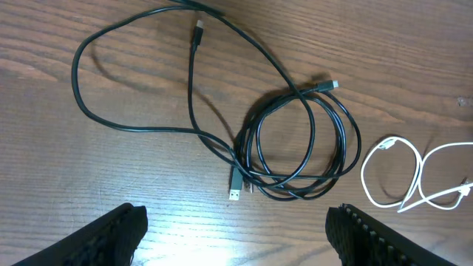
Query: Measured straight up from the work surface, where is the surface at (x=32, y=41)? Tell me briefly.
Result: Relative to the work surface, the height of the surface at (x=32, y=41) is 0.0 centimeters.
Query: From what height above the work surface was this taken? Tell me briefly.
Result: The lens's height over the work surface is 28.4 centimeters.
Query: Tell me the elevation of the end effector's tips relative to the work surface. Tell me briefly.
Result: To bring its tips level with the work surface, the hand must descend 19.4 centimeters.
